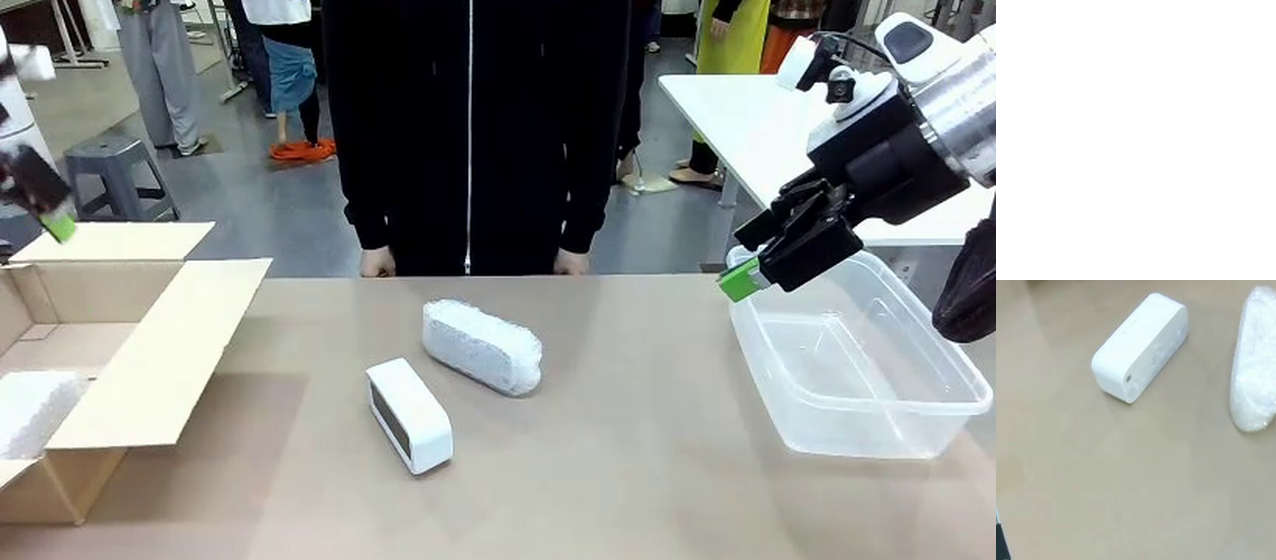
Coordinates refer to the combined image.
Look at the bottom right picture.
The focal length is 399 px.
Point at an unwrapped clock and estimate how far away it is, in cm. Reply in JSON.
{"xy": [1141, 346], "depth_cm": 43.7}
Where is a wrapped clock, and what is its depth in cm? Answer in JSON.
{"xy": [1258, 360], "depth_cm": 41.1}
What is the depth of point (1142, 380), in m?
0.474
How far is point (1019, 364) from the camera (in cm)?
53.1
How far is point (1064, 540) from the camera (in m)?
0.438
